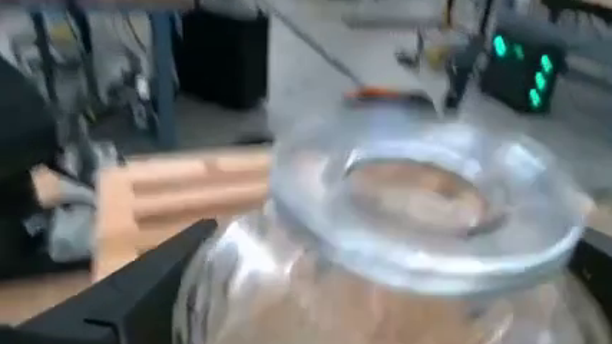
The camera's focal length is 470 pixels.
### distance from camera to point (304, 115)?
Approx. 268.8 cm

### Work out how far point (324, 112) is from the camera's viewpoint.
Approx. 273.9 cm

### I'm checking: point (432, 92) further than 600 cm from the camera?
No

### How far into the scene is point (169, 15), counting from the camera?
Approx. 151.9 cm

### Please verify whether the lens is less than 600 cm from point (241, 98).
Yes

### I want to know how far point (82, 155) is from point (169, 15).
Approx. 112.1 cm

